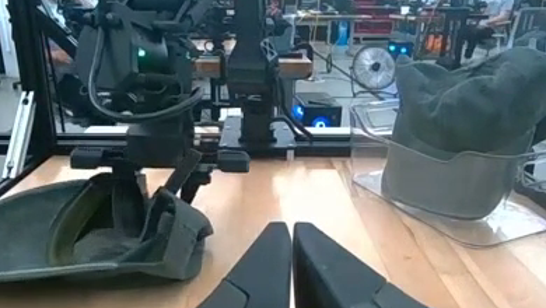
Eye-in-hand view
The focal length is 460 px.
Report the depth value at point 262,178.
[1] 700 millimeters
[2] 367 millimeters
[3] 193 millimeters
1
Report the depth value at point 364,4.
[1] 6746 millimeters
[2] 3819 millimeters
2
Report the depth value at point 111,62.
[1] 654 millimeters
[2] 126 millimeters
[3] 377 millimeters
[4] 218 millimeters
3
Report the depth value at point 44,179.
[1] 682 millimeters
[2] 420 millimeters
1
